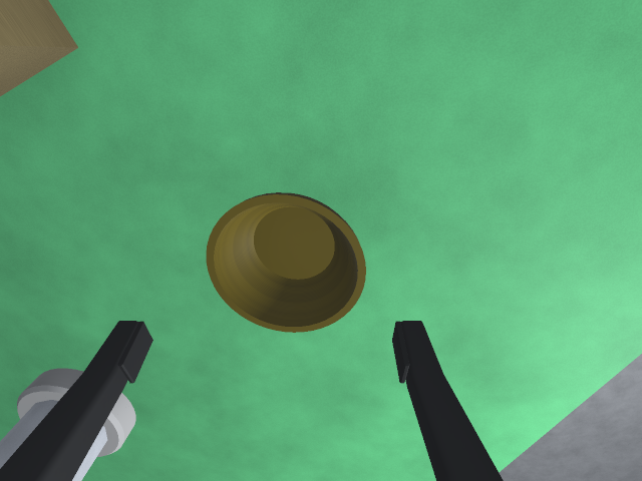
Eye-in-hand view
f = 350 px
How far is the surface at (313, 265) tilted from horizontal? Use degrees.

0

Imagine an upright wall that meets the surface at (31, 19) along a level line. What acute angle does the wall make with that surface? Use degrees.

0

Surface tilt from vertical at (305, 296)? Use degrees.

31

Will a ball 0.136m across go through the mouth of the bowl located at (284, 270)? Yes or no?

no

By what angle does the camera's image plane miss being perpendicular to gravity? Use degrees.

28

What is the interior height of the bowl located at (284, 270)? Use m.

0.027

